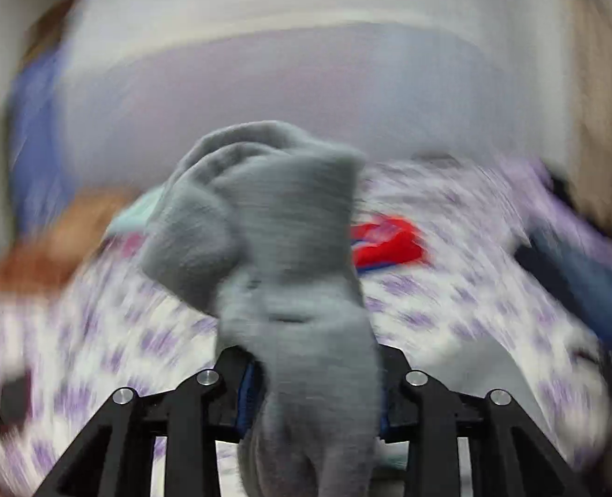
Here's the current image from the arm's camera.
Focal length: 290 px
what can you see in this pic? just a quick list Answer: grey cloth, black gripper, bed with a patterned sheet, red item, dark clothing
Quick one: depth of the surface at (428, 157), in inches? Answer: 34.8
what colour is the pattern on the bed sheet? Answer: purple on white
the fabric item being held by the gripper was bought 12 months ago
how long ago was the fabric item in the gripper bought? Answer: it was bought 12 months ago.
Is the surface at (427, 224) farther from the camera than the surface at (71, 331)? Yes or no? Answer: Yes
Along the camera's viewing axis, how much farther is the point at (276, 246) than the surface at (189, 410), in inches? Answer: 1.3
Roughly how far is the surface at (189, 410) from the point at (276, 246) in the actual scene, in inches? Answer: 2.2
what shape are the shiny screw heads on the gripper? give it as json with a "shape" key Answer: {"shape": "round"}
